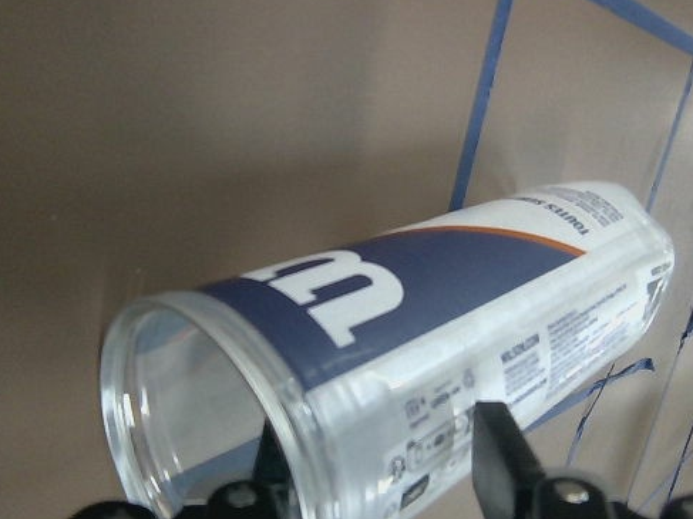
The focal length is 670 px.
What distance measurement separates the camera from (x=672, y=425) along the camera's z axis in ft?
2.480

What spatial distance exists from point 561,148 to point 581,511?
24.6cm

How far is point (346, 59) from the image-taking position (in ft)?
0.644

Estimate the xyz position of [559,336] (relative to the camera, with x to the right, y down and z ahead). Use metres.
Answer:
(0.061, 0.022, 0.190)

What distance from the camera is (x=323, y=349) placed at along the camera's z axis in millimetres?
135

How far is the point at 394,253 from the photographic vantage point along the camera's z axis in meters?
0.172

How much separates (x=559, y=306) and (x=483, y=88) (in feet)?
0.330

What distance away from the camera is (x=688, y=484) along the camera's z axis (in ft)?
3.285

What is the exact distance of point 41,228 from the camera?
0.145 metres

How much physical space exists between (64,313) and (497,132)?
0.184 meters

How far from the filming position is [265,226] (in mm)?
194

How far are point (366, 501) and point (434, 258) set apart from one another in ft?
0.224

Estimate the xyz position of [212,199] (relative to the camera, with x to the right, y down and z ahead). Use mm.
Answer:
(-35, -16, 176)

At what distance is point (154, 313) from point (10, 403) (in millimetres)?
41

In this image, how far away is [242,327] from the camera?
132mm

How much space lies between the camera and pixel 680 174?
1.566ft

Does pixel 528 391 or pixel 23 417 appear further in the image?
pixel 528 391

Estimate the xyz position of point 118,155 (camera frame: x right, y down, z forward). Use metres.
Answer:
(-0.052, -0.024, 0.153)

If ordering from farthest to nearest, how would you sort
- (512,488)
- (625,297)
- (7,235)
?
1. (625,297)
2. (7,235)
3. (512,488)

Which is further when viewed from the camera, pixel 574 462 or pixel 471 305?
pixel 574 462

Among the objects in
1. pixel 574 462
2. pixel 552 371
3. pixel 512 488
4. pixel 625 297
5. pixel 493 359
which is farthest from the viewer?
pixel 574 462

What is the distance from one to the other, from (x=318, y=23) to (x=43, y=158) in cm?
8.3
